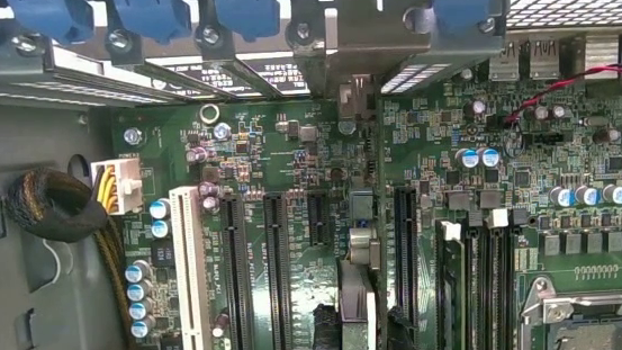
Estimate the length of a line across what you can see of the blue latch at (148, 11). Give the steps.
Actual size: about 1.3 cm
Edges: (118, 16), (188, 6)
Apparent size = sqrt((188 - 118)^2 + (16 - 6)^2) = 71 px
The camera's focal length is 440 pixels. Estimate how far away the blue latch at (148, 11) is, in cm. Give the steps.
Depth = focal length * actual size / apparent size = 440 * 1.3 / 71 = 8.1 cm
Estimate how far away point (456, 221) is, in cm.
21.2
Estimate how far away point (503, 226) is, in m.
0.210
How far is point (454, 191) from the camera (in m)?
0.211
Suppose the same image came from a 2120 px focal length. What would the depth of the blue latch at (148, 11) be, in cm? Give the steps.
Depth = focal length * actual size / apparent size = 2120 * 1.3 / 71 = 38.8 cm
